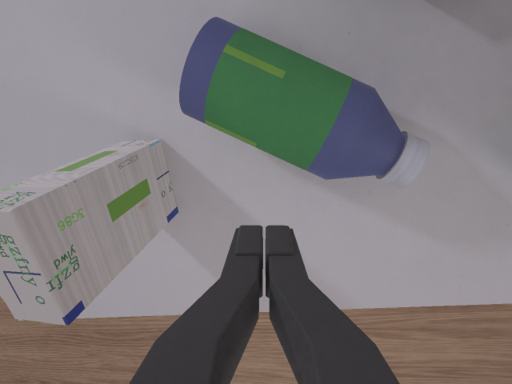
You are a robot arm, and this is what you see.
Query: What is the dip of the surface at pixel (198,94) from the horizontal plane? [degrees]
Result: 17
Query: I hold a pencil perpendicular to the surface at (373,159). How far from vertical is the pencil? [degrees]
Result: 31
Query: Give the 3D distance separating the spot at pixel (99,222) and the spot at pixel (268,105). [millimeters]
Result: 113
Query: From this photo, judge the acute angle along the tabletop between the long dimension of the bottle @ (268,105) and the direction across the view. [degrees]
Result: 22
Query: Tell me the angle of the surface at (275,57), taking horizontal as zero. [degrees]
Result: 54
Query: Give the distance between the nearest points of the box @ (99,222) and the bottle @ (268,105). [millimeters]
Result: 46
